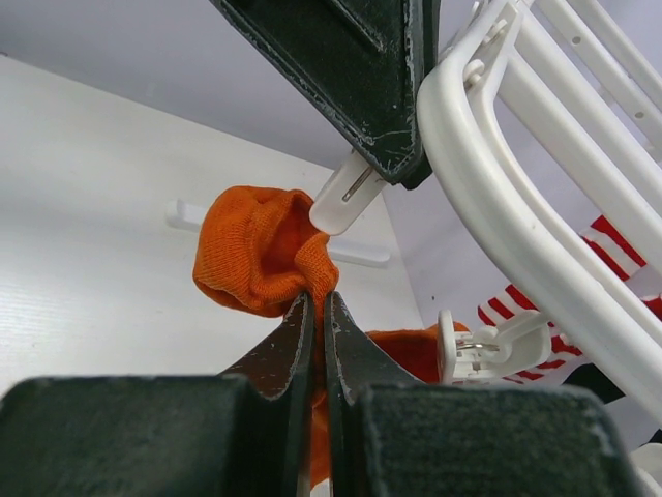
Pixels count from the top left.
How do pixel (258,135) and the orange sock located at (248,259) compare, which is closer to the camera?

Pretty sure it's the orange sock located at (248,259).

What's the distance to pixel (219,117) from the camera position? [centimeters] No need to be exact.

74 centimeters or so.

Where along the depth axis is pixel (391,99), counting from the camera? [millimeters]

Looks like 117 millimeters.

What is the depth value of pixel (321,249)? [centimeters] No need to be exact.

15 centimeters from the camera.

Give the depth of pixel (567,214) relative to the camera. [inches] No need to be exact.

Somewhere near 20 inches.

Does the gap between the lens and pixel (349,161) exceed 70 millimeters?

Yes

